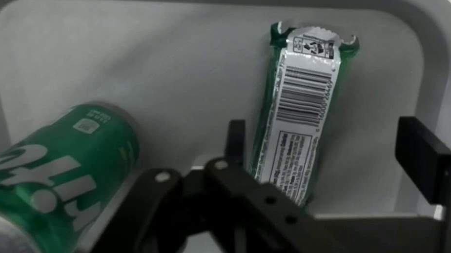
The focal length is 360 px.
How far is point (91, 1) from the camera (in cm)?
20.7
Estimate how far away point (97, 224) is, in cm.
26.7
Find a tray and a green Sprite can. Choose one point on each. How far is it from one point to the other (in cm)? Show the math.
Tray: pixel (134, 36), depth ≈ 21.3 cm
Green Sprite can: pixel (20, 210), depth ≈ 13.9 cm
Offset in the image plane ≈ 8.3 cm
Depth offset = 21.3 - 13.9 = 7.4 cm
Distance = sqrt(offset in the image plane^2 + depth offset^2) = sqrt(8.3^2 + 7.4^2) = 11.1 cm
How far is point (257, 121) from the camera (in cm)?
23.1
